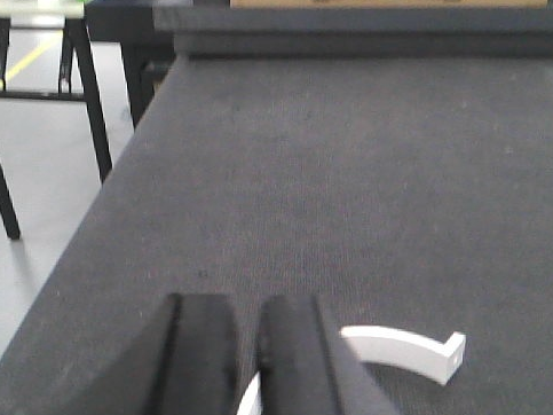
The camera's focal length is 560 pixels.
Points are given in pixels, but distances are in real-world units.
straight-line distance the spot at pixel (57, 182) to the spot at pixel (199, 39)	55 in
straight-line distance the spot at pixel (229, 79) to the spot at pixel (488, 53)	16 in
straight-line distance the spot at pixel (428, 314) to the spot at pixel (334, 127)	12 in
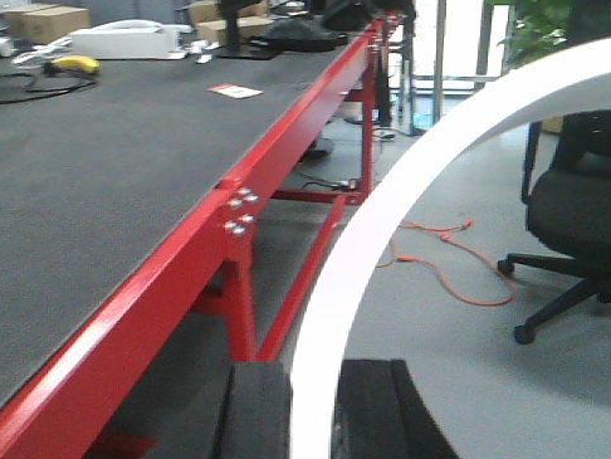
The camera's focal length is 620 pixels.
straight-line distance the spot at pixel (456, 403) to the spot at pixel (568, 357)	17 in
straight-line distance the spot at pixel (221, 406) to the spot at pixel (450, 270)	103 in
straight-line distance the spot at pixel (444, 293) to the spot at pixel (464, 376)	19 in
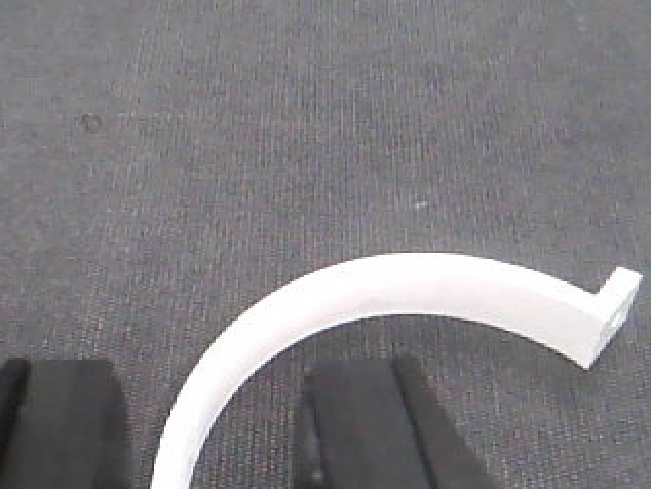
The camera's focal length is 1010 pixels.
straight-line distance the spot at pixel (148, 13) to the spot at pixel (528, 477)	10 in
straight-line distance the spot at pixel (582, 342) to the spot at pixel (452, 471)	10 in
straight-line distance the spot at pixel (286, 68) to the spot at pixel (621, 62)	5 in
